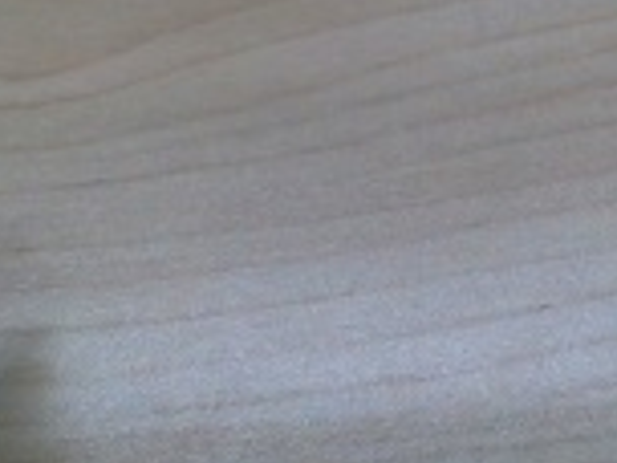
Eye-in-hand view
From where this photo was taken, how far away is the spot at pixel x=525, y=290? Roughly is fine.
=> Approximately 5 inches.
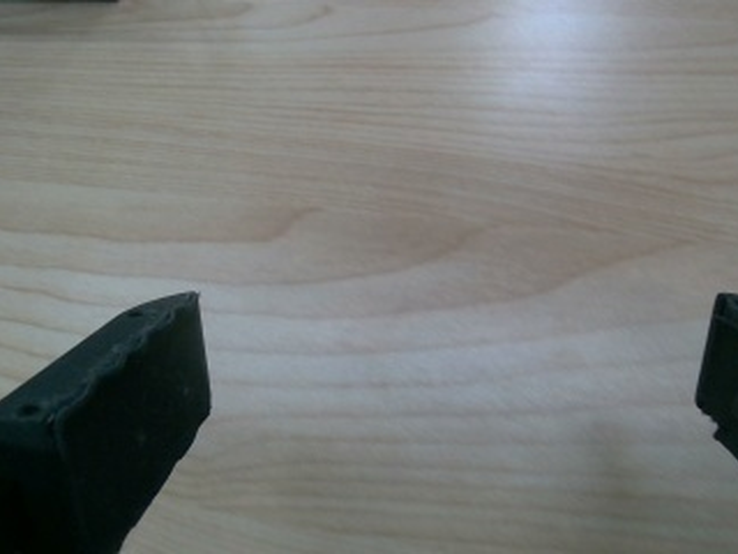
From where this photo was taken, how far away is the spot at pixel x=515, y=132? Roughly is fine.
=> Approximately 6 inches.
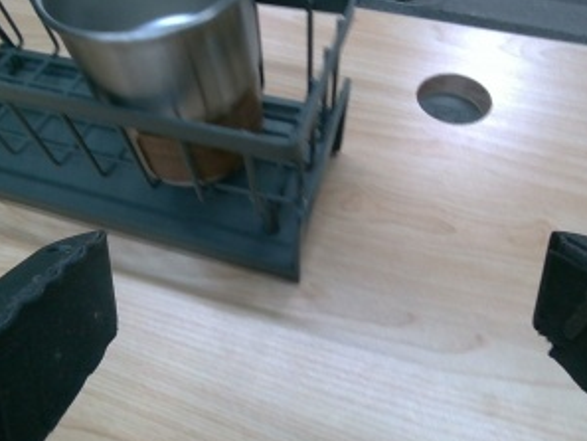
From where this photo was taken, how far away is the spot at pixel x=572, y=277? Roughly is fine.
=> Approximately 3 inches.
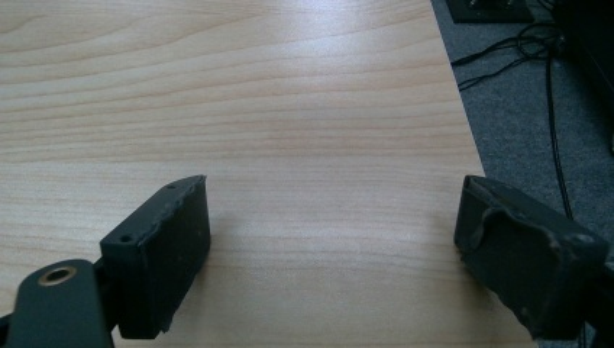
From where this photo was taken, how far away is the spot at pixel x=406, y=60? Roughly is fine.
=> Approximately 6 inches.
